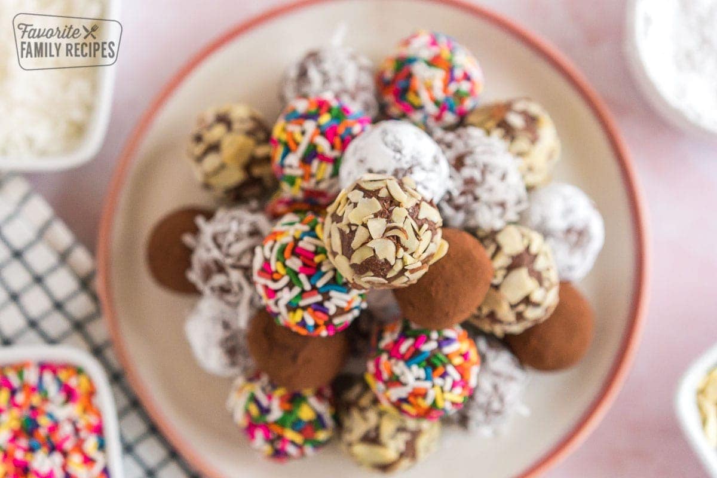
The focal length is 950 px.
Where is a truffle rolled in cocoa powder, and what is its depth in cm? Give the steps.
Location: (294, 354)
Edge pixels: (247, 338), (340, 368)
Size in pixels = sqrt((340 - 247)^2 + (368 - 338)^2) = 98 px
Real size ≈ 2.9 cm
Distance from the camera = focal length * real size / size in pixels = 950 * 2.9 / 98 = 28.1 cm
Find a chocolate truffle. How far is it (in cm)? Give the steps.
Location: (303, 279)
Edge pixels: (275, 225), (332, 334)
Size in pixels = sqrt((332 - 275)^2 + (334 - 225)^2) = 123 px
Real size ≈ 3.3 cm
Distance from the camera = focal length * real size / size in pixels = 950 * 3.3 / 123 = 25.5 cm
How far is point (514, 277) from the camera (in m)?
0.268
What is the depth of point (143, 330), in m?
0.334
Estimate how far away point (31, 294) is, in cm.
33.7
